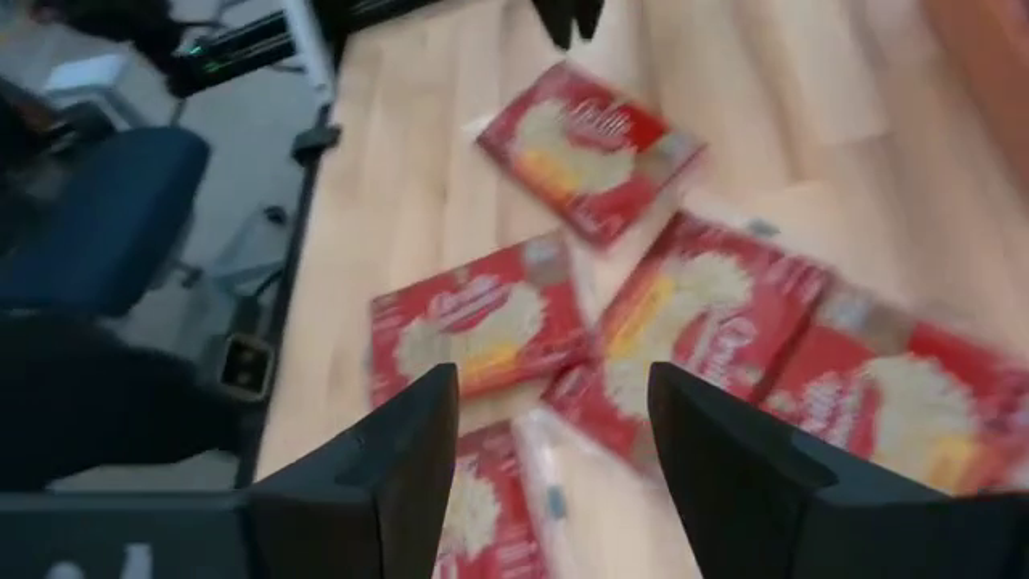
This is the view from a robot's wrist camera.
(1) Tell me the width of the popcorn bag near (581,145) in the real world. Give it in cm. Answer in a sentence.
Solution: The width across the popcorn bag near (581,145) works out to 10.2 centimetres.
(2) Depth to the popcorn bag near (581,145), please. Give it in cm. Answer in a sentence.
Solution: The estimated depth of the popcorn bag near (581,145) from the camera is 40.3 centimetres.
